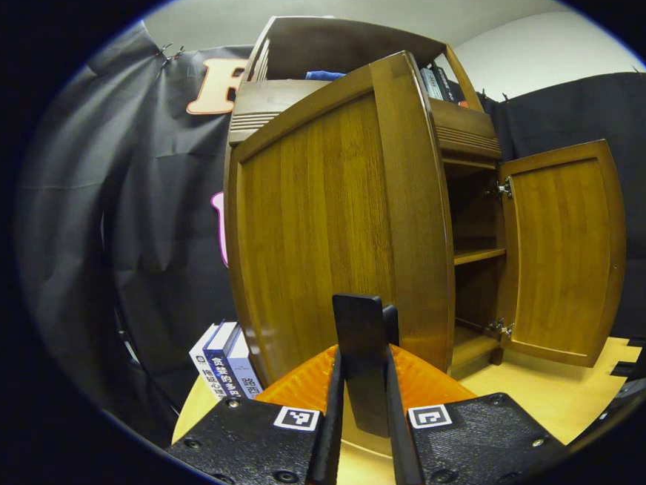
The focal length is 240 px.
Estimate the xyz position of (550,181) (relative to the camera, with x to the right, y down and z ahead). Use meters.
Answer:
(0.424, -0.134, 0.279)

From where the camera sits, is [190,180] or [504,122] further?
[504,122]

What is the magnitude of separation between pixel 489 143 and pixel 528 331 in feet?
1.631

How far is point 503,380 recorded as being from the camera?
1.165 ft

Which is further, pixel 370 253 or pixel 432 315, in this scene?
pixel 370 253

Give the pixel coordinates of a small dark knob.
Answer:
(393, 315)

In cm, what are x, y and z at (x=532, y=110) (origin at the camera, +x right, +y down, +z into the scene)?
(97.4, -74.5, 62.0)

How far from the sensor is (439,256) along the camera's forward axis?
118mm

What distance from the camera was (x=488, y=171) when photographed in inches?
16.69

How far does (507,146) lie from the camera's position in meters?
0.871

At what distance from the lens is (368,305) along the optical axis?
10.7cm

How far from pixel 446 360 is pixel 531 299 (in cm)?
43.6

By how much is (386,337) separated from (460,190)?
0.590 metres

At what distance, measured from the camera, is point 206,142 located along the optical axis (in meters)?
0.616

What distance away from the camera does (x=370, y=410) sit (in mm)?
108

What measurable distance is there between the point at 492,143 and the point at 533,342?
1.754ft

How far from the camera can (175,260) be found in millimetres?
598

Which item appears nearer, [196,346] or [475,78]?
[196,346]
